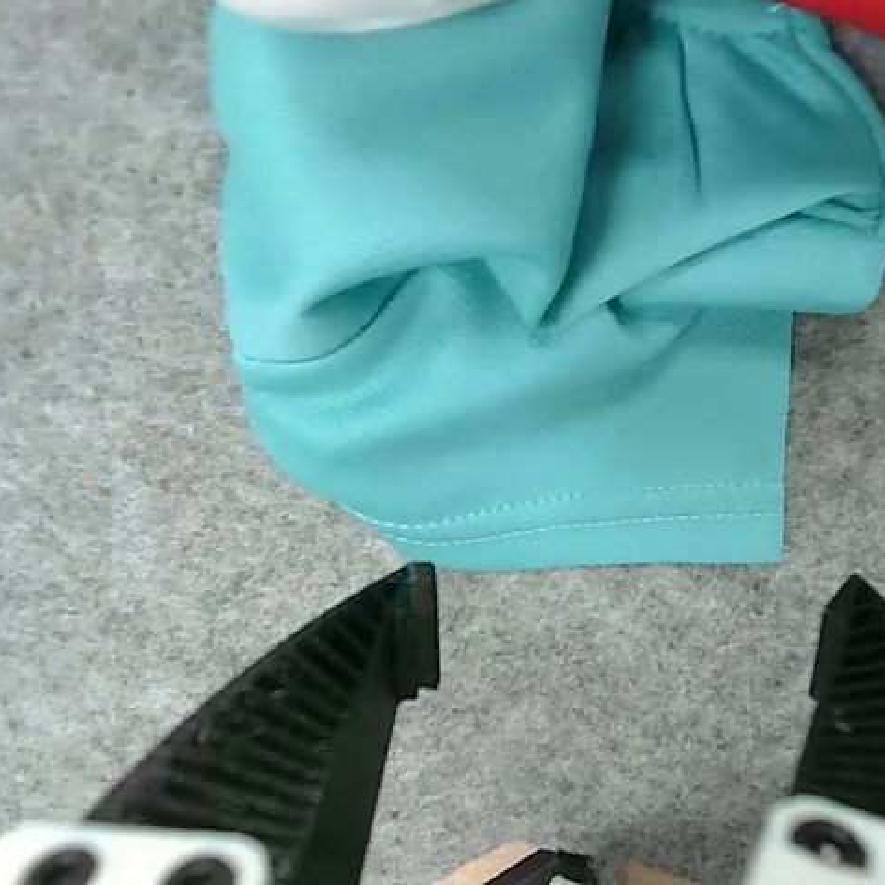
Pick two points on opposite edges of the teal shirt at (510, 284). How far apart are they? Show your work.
True size ≈ 10.8 cm
Edges: (225, 284), (882, 284)
Size in pixels = 882 - 225 = 657 px
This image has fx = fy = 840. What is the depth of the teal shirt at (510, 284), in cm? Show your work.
Distance from the camera = focal length · true size / size in pixels = 840 · 10.8 / 657 = 13.8 cm
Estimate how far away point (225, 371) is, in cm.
17.5
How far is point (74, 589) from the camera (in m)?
0.191
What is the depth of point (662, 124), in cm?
14.1
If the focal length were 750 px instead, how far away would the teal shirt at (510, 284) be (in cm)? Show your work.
Distance from the camera = focal length · true size / size in pixels = 750 · 10.8 / 657 = 12.3 cm
